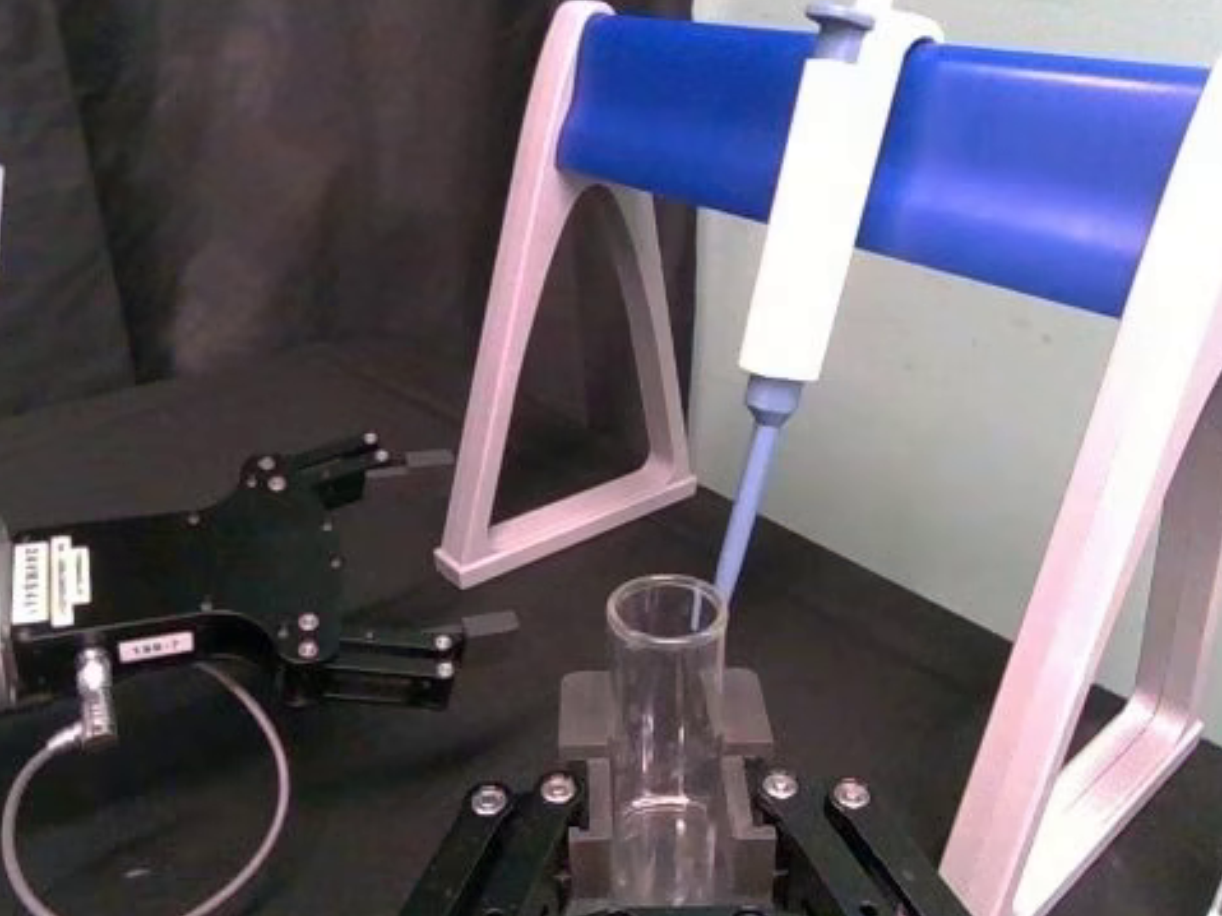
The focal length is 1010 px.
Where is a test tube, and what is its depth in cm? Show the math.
Pixel: (667, 618)
Edges: (610, 739), (723, 739)
Size in the image = 723 - 610 = 113 px
True size ≈ 1.6 cm
Depth = focal length · true size / size in the image = 1010 · 1.6 / 113 = 14.3 cm
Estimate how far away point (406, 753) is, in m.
0.402
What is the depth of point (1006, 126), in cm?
29.9
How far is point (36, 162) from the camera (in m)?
0.618
